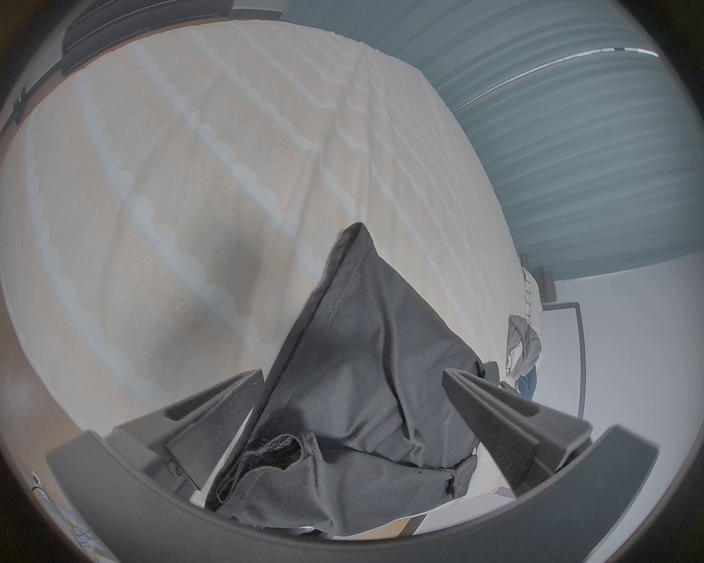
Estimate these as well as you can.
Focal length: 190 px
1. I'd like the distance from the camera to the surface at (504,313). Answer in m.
Depth: 0.556 m.
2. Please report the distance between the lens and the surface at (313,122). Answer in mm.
Depth: 177 mm.
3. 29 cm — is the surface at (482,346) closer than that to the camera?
Nope
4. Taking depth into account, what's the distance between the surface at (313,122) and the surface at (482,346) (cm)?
That's roughly 52.7 cm.
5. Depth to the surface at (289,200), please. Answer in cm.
I'd say 14.9 cm.
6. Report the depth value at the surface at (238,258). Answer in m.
Looks like 0.121 m.
